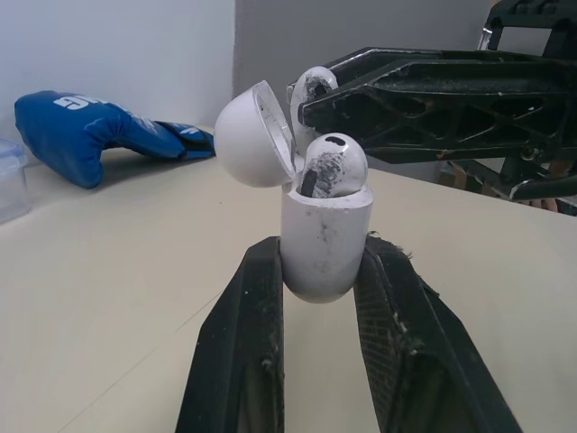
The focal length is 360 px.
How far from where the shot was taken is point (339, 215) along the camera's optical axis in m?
0.07

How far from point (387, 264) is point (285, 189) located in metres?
0.03

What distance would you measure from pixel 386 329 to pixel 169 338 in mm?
212

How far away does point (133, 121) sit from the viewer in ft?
1.59

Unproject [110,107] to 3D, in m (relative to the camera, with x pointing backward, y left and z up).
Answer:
(-0.456, 0.229, 0.142)

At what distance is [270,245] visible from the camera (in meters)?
0.08

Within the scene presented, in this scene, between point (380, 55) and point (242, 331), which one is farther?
point (380, 55)

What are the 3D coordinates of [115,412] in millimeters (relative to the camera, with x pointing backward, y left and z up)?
(-192, 94, -106)

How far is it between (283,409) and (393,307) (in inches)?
1.04

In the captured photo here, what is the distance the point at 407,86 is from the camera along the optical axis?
0.274 feet

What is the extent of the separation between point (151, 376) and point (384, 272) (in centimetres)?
19.6

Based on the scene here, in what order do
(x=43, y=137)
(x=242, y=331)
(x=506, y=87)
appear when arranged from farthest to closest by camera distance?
(x=43, y=137)
(x=506, y=87)
(x=242, y=331)

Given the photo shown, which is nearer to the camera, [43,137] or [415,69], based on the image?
[415,69]

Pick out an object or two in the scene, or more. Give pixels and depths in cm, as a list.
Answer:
- lid (252, 136): 7.4 cm
- earbud case (326, 235): 7.3 cm

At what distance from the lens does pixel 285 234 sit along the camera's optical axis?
79 millimetres

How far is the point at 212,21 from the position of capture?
796mm

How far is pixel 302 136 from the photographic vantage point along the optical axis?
90mm

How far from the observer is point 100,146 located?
1.465ft
